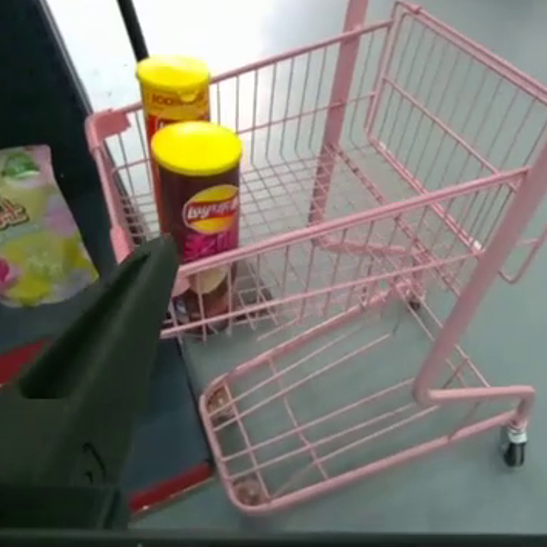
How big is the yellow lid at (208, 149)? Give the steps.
True span ≈ 6.6 cm
Endpoints: (151, 149), (241, 149)
Span in the image = 241 − 151 = 90 px
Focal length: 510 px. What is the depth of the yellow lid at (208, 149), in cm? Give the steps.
Depth = focal length × true span / span in the image = 510 × 6.6 / 90 = 37.4 cm
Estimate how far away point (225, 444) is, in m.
1.025
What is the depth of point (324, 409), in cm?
111.0
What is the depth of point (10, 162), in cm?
59.3
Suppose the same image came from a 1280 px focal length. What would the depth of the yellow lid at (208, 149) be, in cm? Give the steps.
Depth = focal length × true span / span in the image = 1280 × 6.6 / 90 = 93.9 cm
